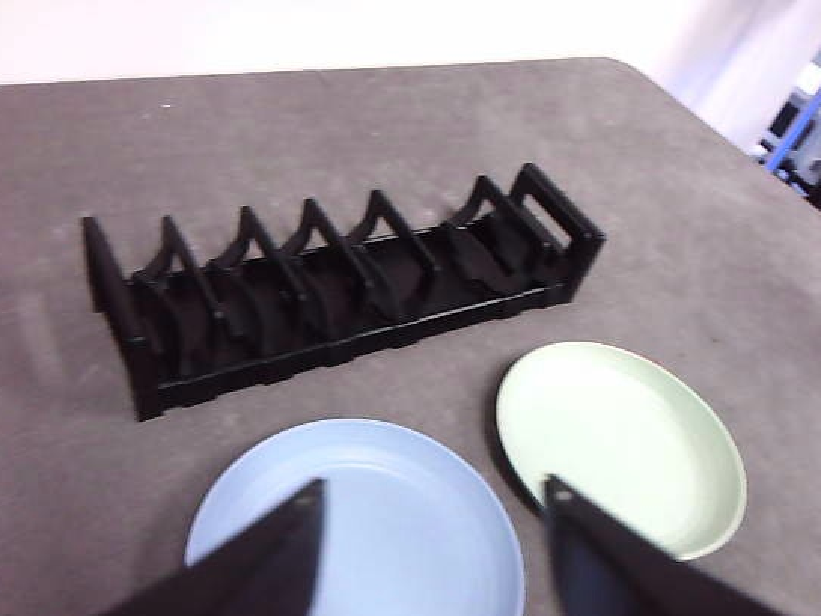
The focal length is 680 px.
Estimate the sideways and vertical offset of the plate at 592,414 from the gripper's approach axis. In the gripper's own frame, pointing the fingers straight at the plate at 592,414 calls for a shift of 13.0 cm right and 16.5 cm down.
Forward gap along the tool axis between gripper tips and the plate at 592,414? The approach-axis offset between the TCP and the plate at 592,414 is 39.6 cm.
